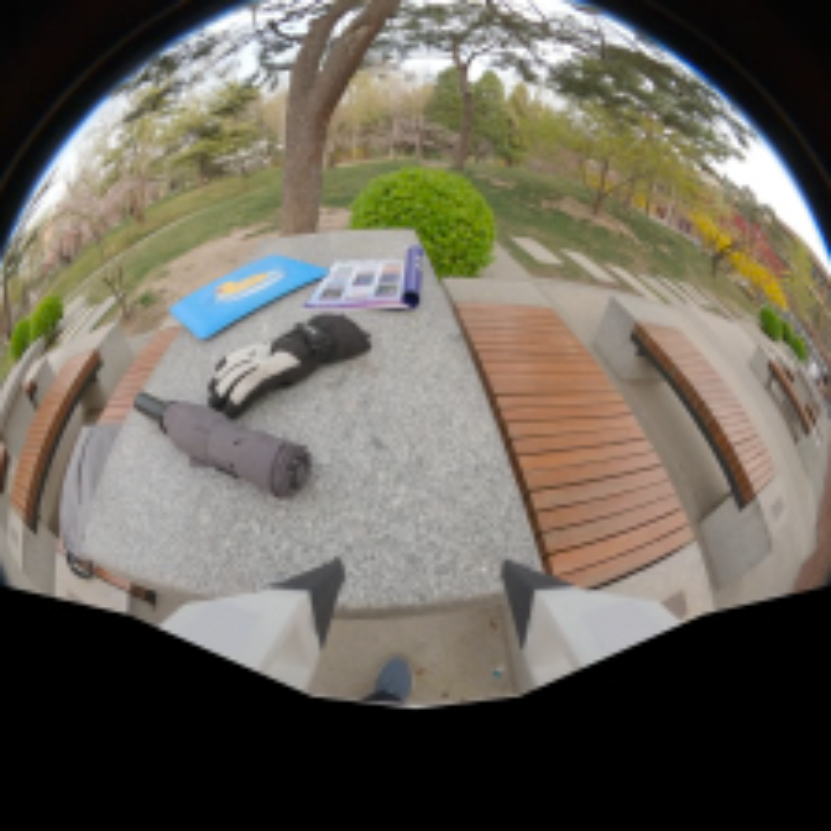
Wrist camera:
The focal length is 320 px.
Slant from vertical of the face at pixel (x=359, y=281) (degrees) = 88
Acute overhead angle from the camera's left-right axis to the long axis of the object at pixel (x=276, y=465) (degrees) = 18
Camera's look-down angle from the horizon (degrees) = 47
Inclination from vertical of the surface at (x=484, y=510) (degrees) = 90
